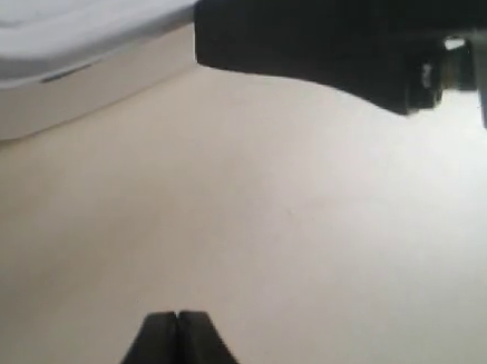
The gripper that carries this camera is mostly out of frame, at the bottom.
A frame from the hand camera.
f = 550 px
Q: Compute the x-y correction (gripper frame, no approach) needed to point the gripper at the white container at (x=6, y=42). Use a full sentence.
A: The sideways and vertical offset from the gripper's axis to the white container at (x=6, y=42) is 41 millimeters left and 62 millimeters up.
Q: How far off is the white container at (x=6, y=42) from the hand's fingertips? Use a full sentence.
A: The gap from the gripper tips to the white container at (x=6, y=42) is around 83 millimeters.
